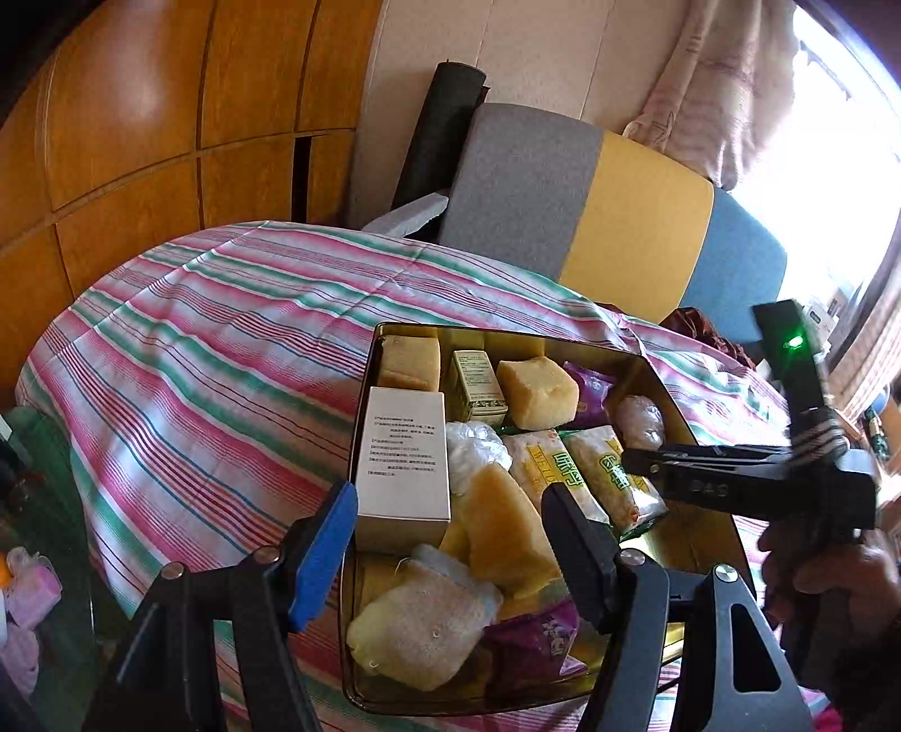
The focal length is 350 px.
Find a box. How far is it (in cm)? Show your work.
Location: (401, 471)
Edges: (357, 470), (447, 470)
Size in the image = 447 - 357 = 90 px
Actual size: about 4.9 cm
Depth = focal length * actual size / size in the image = 350 * 4.9 / 90 = 19.1 cm
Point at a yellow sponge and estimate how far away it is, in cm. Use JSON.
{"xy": [539, 392], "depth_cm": 26.0}
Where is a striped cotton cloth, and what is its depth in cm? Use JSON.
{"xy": [201, 377], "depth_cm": 26.5}
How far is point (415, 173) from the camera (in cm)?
92.9
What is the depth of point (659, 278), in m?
0.827
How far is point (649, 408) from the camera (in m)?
0.283
